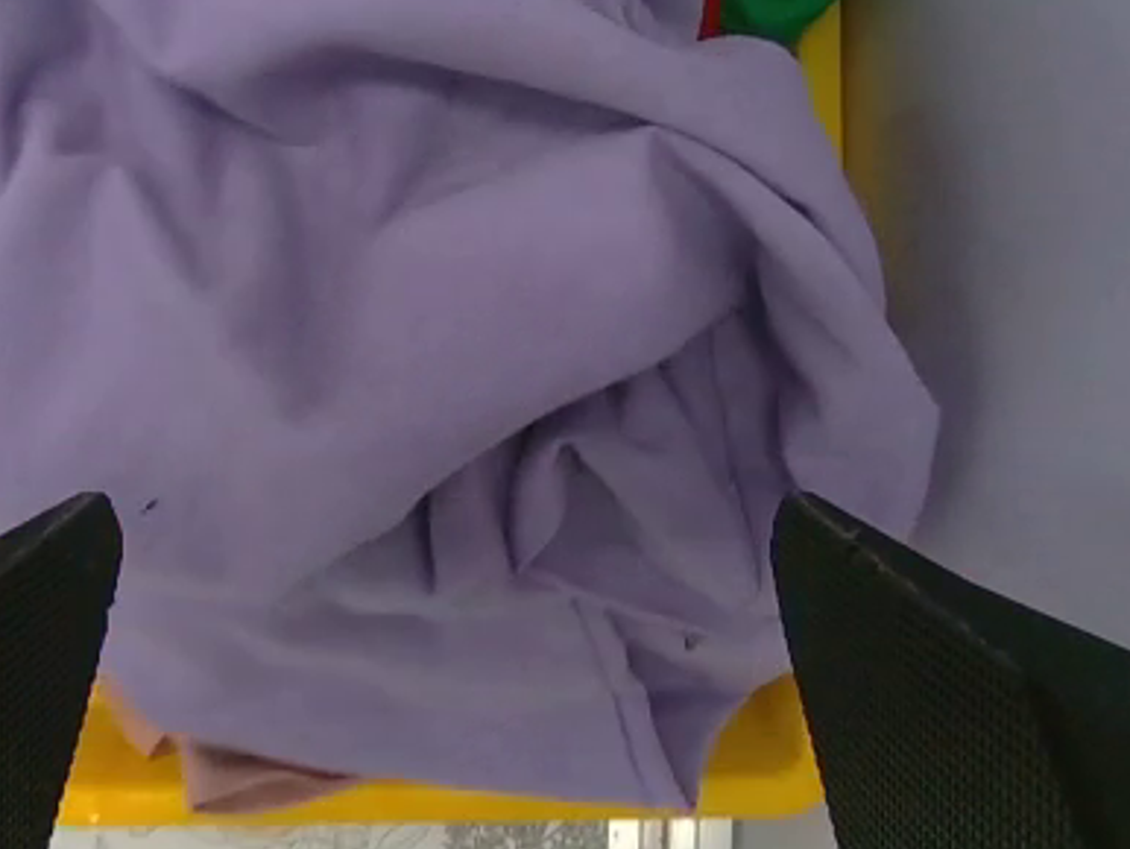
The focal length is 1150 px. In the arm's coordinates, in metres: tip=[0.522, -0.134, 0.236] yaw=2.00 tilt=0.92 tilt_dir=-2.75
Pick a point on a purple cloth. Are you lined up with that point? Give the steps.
Purple cloth: pixel (297, 194)
Where the gripper would land if it went straight down: (433, 497)
Gap right in the picture: about -0.024 m
Gap up in the picture: about 0.054 m
Picture right, in the arm's axes = (cos(yaw), sin(yaw)) = (cos(2.00), sin(2.00)) = (-0.416, 0.909)
Picture up, in the arm's axes = (-sin(yaw), cos(yaw)) = (-0.909, -0.416)
Move = gap right * picture right + gap up * picture up = -0.024 * (-0.416, 0.909) + 0.054 * (-0.909, -0.416) = (-0.039, -0.044) m
New position = tip + move = (0.522, -0.134) + (-0.039, -0.044) = (0.483, -0.178) m
Distance to move = sqrt((-0.039)^2 + (-0.044)^2) = 0.059 m
Lined up (within 0.02 m)? 0.059 >= 0.02, so no
